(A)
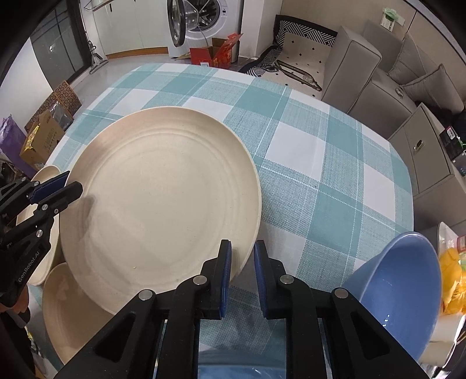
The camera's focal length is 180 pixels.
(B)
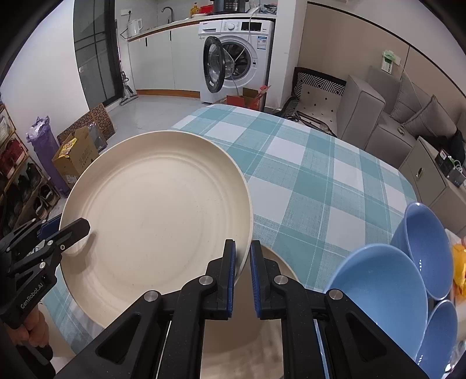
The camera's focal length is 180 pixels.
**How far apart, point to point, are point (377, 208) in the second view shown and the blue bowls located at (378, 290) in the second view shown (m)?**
~0.189 m

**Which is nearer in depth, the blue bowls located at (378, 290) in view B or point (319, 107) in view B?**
the blue bowls located at (378, 290) in view B

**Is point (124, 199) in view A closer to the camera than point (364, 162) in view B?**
yes

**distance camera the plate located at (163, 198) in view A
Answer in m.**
~0.153 m

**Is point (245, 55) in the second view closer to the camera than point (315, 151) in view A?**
no

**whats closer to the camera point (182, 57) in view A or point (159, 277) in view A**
point (159, 277) in view A

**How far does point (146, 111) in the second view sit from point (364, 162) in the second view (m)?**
~1.887 m

